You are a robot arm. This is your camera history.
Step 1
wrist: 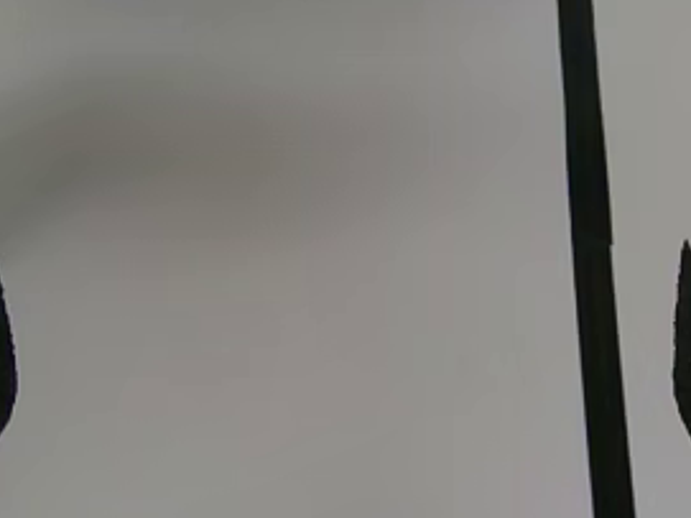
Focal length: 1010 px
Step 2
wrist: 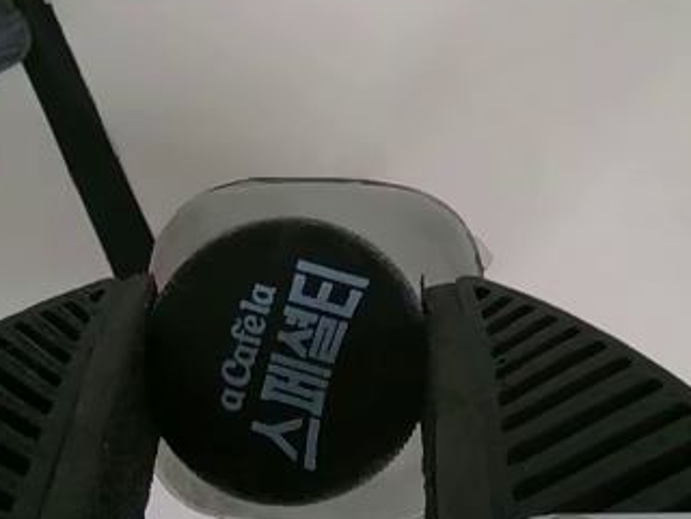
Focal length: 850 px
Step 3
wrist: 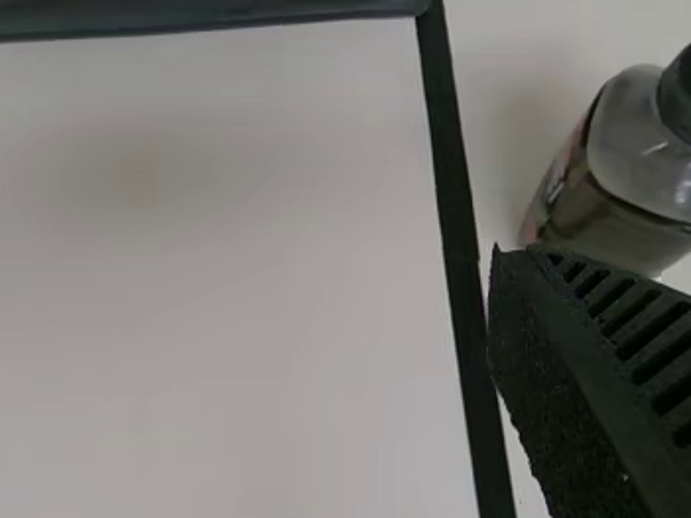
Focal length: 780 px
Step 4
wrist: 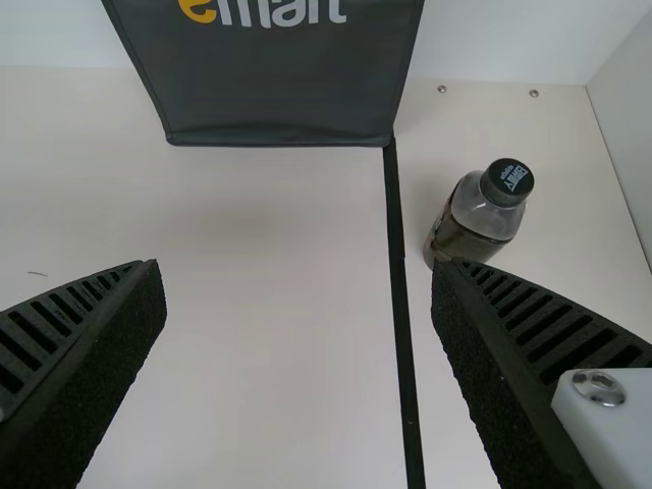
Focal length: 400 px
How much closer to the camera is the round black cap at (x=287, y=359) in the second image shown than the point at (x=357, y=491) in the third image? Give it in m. 0.265 m.
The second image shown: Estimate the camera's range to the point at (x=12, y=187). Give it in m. 0.321 m.
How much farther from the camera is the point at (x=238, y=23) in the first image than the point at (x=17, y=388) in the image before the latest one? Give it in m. 0.134 m.
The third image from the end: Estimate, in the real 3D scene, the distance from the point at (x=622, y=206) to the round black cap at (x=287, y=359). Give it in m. 0.230 m.
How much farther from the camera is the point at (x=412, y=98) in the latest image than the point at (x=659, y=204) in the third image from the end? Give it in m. 0.270 m.
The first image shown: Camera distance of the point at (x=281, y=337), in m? 0.448 m.
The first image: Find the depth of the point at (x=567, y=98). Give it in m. 0.492 m.
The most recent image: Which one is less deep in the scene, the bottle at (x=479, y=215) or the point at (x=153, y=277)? The point at (x=153, y=277).
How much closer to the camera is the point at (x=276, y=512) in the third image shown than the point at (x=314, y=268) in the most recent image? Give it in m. 0.092 m.
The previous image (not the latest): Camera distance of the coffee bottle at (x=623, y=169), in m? 0.303 m.
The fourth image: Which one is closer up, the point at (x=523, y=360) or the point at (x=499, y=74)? The point at (x=523, y=360).
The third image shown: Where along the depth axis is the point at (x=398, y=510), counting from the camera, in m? 0.372 m.
